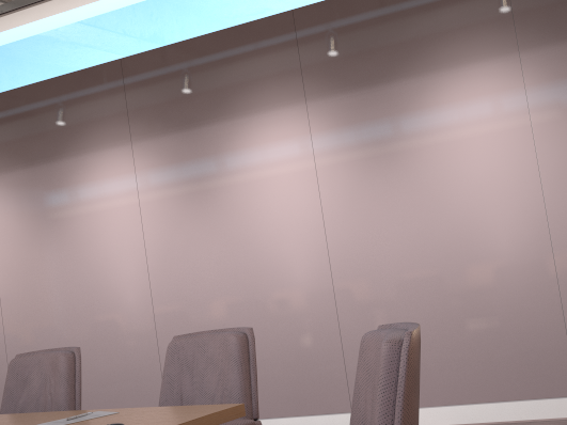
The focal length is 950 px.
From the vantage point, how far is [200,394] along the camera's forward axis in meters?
3.88

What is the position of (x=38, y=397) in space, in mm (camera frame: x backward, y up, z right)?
(-4392, -851, -1125)

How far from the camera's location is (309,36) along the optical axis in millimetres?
6791

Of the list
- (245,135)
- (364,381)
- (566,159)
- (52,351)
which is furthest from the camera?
(245,135)

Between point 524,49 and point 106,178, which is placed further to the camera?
point 106,178

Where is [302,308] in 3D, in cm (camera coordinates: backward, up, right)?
(-683, -69, 14)

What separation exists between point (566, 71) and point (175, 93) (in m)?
2.96

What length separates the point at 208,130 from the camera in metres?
7.18

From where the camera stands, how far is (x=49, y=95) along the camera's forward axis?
789 centimetres

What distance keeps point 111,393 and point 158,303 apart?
86 centimetres

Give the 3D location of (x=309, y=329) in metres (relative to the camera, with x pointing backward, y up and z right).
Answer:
(-6.80, -0.84, 0.18)

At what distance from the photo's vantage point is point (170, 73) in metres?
7.34

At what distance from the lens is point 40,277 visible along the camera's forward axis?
7.94 metres

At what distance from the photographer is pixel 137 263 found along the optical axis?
7.49m

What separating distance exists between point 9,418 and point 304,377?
343cm

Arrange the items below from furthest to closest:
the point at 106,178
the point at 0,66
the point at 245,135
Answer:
the point at 0,66 → the point at 106,178 → the point at 245,135

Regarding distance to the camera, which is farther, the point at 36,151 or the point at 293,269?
the point at 36,151

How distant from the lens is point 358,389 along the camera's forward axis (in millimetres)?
2754

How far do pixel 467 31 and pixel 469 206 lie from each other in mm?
1165

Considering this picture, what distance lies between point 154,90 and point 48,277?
1828 mm

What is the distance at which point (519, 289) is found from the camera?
6113mm

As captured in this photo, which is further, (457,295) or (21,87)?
(21,87)

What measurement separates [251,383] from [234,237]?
3385mm
